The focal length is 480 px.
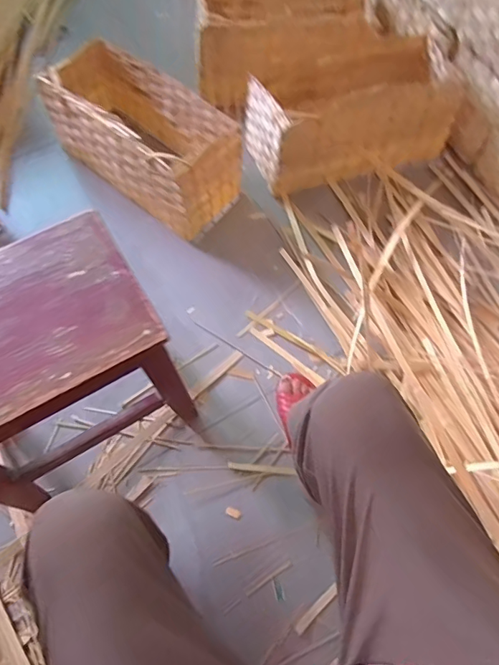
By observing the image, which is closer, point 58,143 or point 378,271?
point 378,271

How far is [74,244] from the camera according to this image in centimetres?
59.8

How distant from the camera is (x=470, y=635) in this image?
34.0 cm

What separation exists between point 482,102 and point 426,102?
0.511 feet

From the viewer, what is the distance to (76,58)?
110.4 centimetres

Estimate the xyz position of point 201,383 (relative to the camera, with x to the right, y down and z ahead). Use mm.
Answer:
(-94, 98, 928)

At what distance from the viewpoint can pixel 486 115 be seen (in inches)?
42.11

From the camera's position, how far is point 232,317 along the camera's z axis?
98.2 cm

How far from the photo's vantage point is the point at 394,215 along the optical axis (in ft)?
3.561

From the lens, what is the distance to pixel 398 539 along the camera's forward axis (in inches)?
14.47

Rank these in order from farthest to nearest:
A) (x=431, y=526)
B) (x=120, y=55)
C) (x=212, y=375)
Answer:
(x=120, y=55)
(x=212, y=375)
(x=431, y=526)

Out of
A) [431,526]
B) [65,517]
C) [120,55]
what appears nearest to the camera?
[431,526]

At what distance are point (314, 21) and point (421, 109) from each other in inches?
11.85

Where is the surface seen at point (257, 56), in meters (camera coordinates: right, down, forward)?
(0.018, -0.609, 1.050)

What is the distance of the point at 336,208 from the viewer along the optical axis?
1.098 metres

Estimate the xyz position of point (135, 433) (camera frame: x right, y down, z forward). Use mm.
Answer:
(-210, 186, 882)

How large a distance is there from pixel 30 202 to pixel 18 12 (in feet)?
2.358

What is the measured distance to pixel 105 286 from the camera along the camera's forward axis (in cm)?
57.6

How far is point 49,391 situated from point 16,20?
1.367 meters

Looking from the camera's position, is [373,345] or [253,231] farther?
[253,231]

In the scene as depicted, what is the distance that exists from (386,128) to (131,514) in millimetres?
925

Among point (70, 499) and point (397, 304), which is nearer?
point (70, 499)

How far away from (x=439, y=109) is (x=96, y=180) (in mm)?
785
